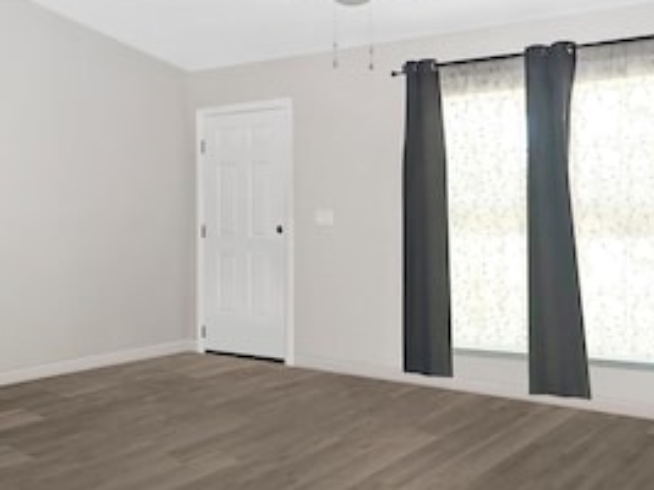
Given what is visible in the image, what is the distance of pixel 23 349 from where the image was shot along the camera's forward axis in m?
5.15

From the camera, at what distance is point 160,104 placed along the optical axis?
6276 mm

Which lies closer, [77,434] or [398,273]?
[77,434]

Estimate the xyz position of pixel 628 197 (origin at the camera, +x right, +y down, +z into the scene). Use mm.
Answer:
(1847, -306, 4724)

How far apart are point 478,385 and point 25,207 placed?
3.59m

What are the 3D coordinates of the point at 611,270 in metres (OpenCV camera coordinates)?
(1.77, 0.16, 4.80)

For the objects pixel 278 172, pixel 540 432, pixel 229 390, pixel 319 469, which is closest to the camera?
pixel 319 469

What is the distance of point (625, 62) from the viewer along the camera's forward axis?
4679 millimetres

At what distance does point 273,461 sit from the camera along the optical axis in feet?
11.9

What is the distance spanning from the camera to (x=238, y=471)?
347 centimetres

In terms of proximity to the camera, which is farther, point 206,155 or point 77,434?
point 206,155

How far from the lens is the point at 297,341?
599 cm

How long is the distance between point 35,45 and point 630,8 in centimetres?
415

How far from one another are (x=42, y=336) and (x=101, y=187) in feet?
4.34

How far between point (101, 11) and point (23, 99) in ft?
3.03

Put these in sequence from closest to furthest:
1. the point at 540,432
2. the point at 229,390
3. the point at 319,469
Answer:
the point at 319,469 < the point at 540,432 < the point at 229,390

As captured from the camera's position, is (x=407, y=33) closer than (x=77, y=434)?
No

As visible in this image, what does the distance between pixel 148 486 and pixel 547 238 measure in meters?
2.99

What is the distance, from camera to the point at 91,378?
208 inches

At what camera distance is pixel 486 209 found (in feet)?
17.1

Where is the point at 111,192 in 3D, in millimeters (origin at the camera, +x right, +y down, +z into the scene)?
(-1857, -451, 5822)

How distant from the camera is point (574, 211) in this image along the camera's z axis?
15.9 ft

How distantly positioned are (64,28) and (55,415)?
3038mm
